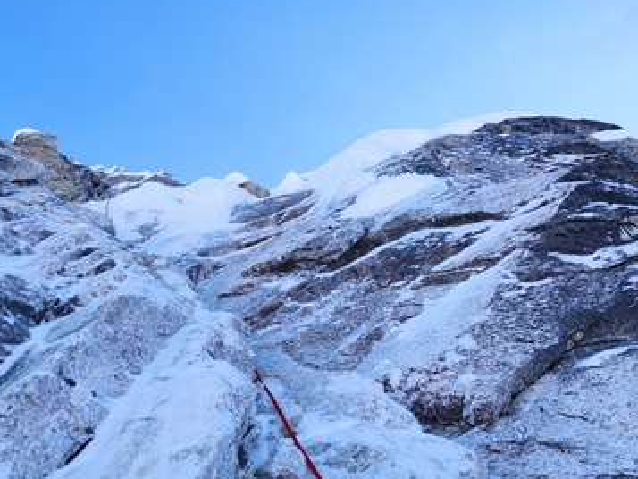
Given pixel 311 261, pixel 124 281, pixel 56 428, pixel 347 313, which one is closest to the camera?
pixel 56 428

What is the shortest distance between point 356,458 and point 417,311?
652 cm

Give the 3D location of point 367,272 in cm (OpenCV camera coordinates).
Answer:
(134, 95, 1841)

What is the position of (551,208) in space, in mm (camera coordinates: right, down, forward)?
(5900, -783, 16979)

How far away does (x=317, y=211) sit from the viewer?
2624 cm

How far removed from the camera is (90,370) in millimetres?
9218

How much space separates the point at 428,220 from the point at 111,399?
12.7m

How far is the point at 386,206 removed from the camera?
22257 mm

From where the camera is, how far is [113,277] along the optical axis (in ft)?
42.5

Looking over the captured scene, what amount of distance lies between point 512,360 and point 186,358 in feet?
20.1

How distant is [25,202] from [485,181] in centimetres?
1615

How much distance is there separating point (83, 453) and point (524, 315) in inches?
359

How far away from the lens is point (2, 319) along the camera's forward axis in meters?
10.2

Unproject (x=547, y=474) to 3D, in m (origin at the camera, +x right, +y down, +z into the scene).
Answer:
(3.62, 3.75, 10.43)

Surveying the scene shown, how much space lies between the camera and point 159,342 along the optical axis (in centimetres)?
1130

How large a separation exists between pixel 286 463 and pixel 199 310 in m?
6.35

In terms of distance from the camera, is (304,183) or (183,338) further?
(304,183)

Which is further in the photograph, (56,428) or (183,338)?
(183,338)

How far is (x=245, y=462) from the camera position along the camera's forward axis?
8058mm

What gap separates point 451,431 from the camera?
1183cm

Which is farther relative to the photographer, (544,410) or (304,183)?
(304,183)

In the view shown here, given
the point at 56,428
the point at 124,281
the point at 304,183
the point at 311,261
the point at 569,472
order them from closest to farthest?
the point at 56,428 → the point at 569,472 → the point at 124,281 → the point at 311,261 → the point at 304,183
